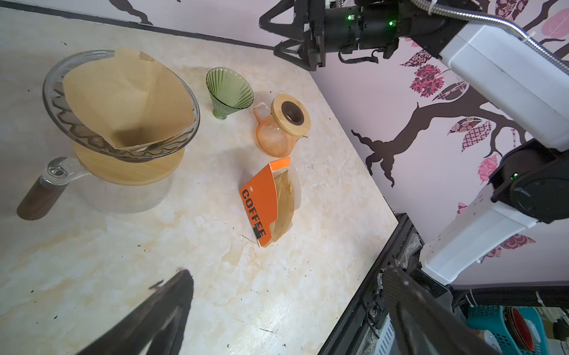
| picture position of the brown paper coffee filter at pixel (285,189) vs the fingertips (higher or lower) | higher |
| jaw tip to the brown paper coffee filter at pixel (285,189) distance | 25.1 cm |
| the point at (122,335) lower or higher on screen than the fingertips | lower |
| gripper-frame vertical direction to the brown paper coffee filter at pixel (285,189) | down |
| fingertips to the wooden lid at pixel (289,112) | 40.2 cm |
